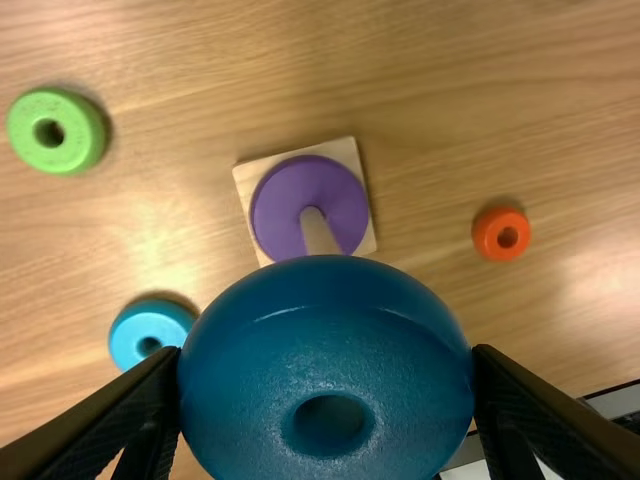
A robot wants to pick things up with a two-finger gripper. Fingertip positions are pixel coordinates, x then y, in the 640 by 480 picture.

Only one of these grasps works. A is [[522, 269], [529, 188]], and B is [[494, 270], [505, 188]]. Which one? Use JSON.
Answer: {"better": "B", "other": "slips"}

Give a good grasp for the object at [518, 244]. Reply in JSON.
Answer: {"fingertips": [[476, 266], [515, 194]]}

